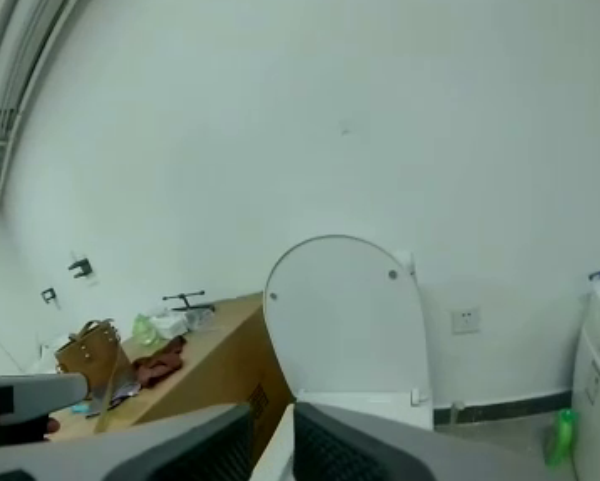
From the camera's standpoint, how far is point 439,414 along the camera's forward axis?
74.6cm

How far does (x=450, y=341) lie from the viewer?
0.694 meters

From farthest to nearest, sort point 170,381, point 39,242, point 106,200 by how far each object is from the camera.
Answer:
point 39,242
point 106,200
point 170,381

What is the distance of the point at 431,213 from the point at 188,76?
2.968ft

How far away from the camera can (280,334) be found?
23.78 inches

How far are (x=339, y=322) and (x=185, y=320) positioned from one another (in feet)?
1.731

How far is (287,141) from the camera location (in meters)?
0.736

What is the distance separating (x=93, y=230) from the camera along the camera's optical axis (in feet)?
3.930

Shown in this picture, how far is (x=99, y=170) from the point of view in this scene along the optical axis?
1.061m

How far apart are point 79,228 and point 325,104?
5.180 feet

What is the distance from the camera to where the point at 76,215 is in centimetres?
124.2

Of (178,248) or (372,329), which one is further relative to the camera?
(178,248)

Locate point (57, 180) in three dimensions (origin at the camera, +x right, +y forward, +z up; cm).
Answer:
(-158.7, 125.1, 46.7)

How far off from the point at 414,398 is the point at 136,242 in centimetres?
125.1

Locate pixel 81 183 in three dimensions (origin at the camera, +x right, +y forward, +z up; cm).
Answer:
(-124.0, 115.1, 37.4)

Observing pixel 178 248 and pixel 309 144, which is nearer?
pixel 309 144

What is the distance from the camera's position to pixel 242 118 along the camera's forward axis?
763mm

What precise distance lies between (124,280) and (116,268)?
0.089 m

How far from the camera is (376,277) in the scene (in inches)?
19.85

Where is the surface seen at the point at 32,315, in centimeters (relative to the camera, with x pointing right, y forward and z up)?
(-338.1, 208.7, -85.4)

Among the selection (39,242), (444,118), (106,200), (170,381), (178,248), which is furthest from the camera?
(39,242)

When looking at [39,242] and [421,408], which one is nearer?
[421,408]

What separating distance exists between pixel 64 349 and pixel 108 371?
13.0 cm
